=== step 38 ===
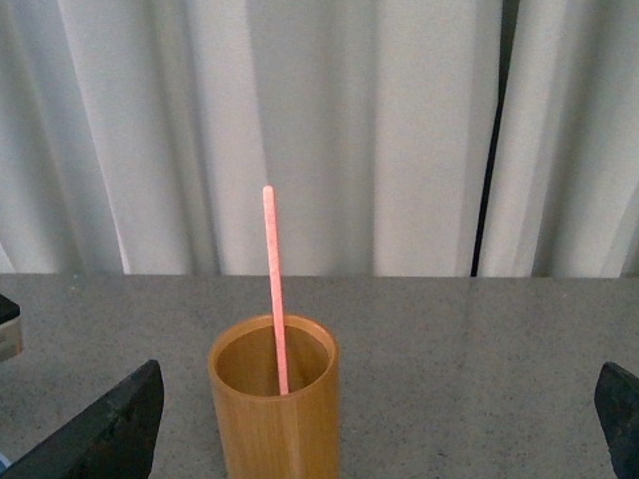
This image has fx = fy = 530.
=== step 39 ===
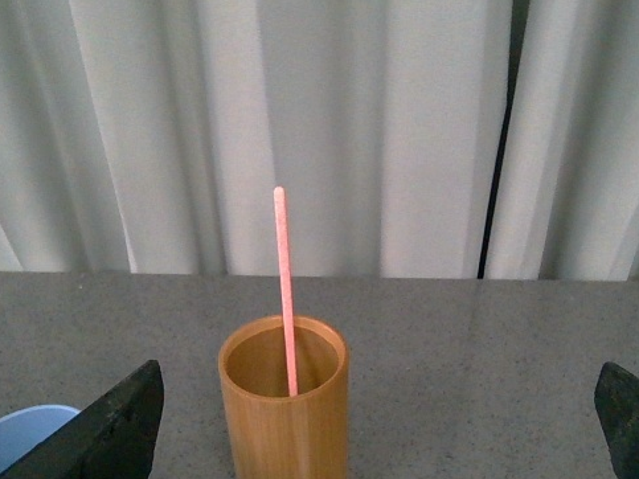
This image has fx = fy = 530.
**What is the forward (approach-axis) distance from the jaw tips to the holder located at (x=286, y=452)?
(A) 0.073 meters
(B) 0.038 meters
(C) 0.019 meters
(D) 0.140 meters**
D

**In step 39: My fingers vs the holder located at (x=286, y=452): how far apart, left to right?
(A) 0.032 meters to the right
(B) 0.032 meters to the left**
B

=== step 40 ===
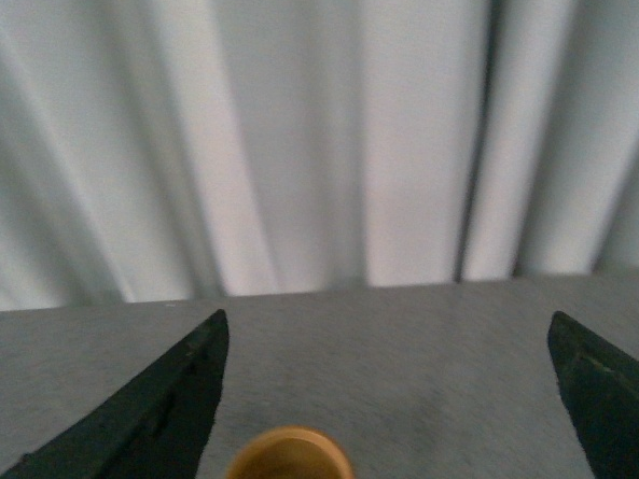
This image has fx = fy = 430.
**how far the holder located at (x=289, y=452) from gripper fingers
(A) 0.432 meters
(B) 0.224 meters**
B

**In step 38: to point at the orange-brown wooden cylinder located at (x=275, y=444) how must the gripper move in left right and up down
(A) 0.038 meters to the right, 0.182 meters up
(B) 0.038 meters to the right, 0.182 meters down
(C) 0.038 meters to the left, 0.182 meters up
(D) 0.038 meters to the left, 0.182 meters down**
D

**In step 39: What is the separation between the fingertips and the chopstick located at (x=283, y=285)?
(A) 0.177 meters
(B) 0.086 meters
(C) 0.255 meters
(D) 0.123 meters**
C

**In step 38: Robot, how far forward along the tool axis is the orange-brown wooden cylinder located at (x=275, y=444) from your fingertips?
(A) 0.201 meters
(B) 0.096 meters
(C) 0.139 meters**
C

